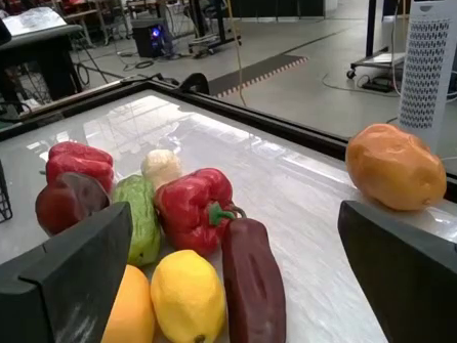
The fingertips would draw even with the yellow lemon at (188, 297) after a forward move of 2.7 inches.
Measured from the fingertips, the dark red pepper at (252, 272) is 5.2 inches away.
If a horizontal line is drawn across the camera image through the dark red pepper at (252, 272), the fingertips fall above it.
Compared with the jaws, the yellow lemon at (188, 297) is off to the left.
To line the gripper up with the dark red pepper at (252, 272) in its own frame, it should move 0.9 inches right and 3.7 inches down.
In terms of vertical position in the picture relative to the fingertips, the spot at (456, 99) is further up.
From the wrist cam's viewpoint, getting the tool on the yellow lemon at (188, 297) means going down.
